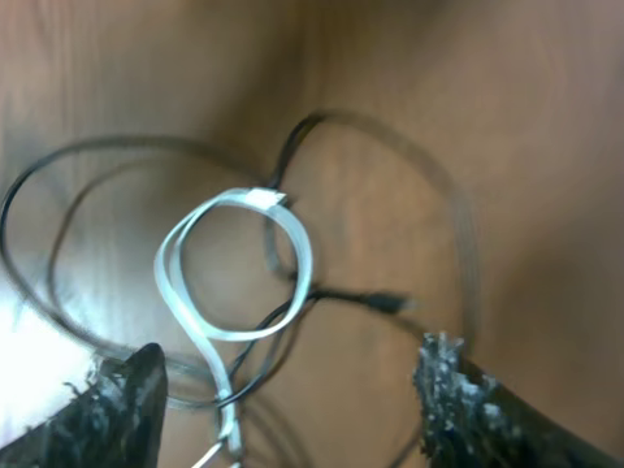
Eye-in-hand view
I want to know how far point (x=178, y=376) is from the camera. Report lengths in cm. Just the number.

29.1

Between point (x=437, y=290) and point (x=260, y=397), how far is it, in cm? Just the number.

14.6

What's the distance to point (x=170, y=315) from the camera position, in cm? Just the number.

29.3

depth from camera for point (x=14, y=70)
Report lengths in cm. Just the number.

29.7

